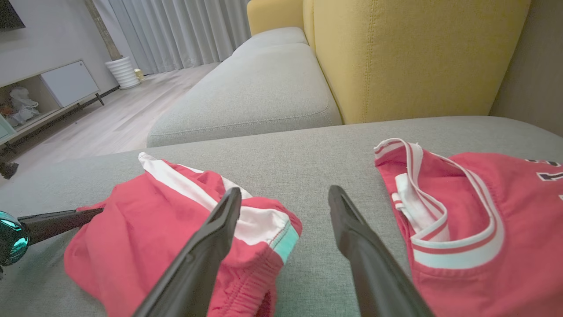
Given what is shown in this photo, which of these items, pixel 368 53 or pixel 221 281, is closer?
pixel 221 281

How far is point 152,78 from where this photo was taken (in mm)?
3289

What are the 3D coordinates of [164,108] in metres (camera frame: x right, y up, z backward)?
(-1.054, 0.603, -1.924)

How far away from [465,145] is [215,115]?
0.54 metres

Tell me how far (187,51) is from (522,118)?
4033 mm

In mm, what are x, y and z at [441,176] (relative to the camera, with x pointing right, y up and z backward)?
(153, -1, -205)

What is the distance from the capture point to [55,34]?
2.20 m

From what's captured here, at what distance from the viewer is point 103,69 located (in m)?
2.79

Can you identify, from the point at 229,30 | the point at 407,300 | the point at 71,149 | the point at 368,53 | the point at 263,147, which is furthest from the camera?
the point at 229,30

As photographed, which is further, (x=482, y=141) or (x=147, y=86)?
(x=147, y=86)

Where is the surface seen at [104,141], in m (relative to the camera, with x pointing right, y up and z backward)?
(-1.298, 0.250, -1.547)

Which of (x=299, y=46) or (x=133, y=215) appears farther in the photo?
(x=299, y=46)

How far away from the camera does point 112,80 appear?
2.93 m

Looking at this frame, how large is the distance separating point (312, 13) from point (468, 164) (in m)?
1.50

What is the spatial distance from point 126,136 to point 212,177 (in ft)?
5.54

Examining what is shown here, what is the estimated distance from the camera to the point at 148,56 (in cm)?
343.4

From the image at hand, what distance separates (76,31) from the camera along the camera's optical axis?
8.031 feet

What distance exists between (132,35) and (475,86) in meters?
4.39

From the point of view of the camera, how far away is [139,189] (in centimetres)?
24.2

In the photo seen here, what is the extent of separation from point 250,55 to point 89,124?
1.79 metres

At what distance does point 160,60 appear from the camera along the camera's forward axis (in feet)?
11.41

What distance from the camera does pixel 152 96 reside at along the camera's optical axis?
7.789 feet

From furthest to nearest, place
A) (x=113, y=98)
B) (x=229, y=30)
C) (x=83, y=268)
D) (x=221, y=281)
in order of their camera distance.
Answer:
1. (x=229, y=30)
2. (x=113, y=98)
3. (x=83, y=268)
4. (x=221, y=281)
